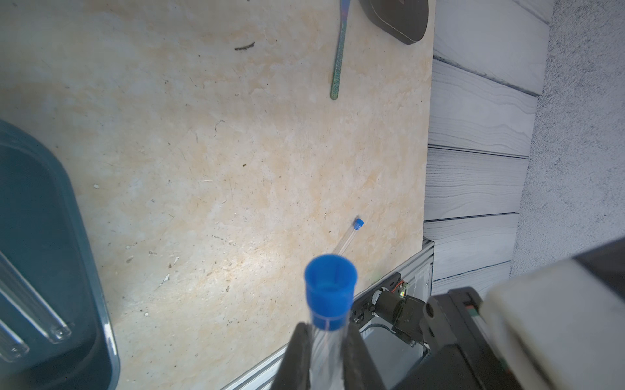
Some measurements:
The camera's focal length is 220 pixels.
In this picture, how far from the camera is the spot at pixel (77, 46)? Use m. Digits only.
0.191
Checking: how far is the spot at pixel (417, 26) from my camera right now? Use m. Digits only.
0.463
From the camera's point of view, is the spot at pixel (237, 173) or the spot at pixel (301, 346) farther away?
spot at pixel (237, 173)
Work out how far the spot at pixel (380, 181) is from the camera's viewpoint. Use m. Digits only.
0.503
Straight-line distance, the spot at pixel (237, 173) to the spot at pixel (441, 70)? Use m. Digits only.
0.638
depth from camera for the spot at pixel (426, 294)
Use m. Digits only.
0.764
